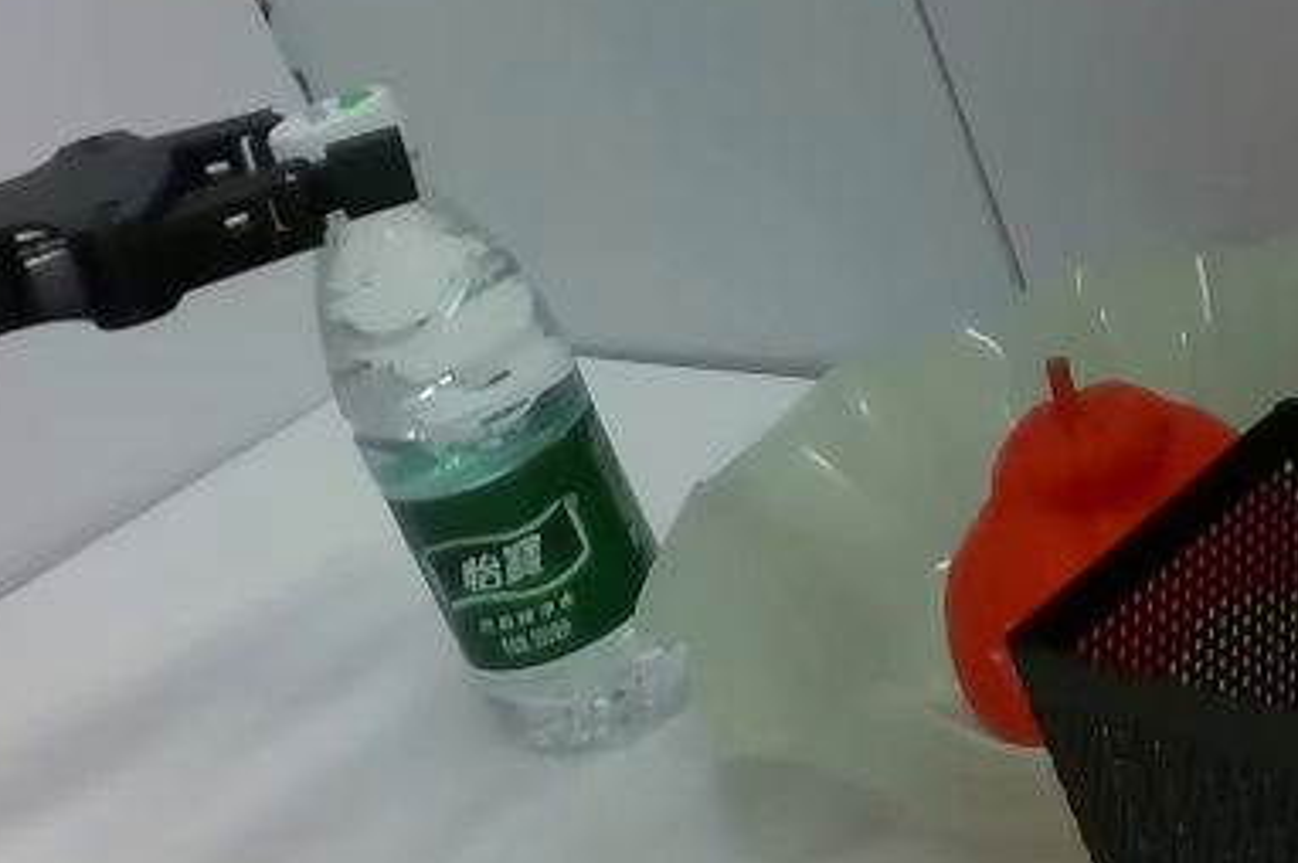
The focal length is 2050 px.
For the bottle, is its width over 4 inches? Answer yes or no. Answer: No.
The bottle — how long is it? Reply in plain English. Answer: I'd guess 6.2 inches.
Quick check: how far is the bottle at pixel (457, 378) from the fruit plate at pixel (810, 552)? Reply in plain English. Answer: Somewhere around 4.0 inches.
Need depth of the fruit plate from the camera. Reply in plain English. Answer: 20.9 inches or so.
